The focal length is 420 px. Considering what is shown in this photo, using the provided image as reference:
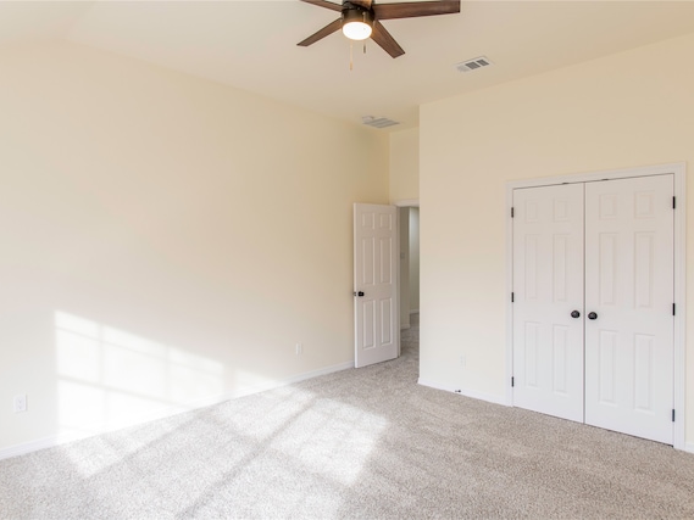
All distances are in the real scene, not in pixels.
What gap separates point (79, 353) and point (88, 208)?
1130 mm

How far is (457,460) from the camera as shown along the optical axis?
293 cm

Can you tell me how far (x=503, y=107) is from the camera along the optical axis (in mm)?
3998

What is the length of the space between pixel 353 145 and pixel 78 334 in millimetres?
3579

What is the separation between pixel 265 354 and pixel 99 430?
5.21 ft

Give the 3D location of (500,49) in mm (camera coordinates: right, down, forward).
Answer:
(1215, -1666, 3299)

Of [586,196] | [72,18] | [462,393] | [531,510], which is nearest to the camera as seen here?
[531,510]

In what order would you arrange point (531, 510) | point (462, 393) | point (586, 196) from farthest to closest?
point (462, 393) > point (586, 196) > point (531, 510)

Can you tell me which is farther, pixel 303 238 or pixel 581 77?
pixel 303 238

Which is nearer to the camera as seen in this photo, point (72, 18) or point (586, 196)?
point (72, 18)

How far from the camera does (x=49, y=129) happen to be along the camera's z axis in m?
3.23

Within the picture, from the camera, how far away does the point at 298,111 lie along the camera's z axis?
4.79 meters

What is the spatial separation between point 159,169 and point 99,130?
0.52m

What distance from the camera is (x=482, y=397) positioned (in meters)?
4.17

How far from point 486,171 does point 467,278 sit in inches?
42.7

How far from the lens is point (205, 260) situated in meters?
4.07

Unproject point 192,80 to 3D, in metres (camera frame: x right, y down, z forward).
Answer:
(-1.42, -1.66, 3.96)

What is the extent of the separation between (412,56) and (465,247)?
1.88 metres

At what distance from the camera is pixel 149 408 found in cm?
373

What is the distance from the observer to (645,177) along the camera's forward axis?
321 cm

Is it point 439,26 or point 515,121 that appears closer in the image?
point 439,26

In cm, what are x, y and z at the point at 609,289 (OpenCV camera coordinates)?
(216, 24, 340)

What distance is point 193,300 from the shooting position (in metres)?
3.99
